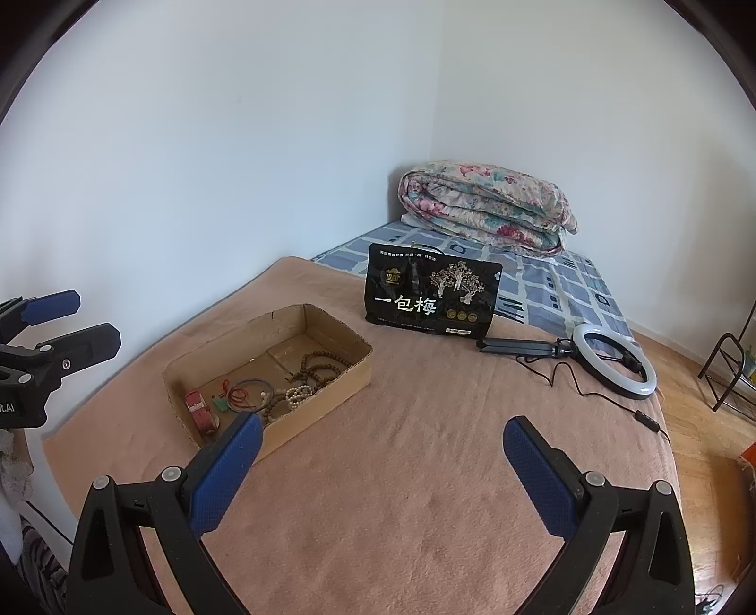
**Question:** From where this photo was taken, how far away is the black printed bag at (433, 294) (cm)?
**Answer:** 51.2 centimetres

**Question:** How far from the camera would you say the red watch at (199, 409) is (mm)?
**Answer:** 278 millimetres

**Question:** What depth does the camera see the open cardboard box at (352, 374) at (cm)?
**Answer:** 36.4 centimetres

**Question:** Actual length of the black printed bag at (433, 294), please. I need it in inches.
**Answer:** 9.4 inches

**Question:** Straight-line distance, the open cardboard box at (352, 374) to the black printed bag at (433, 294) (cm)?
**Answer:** 23.0 centimetres

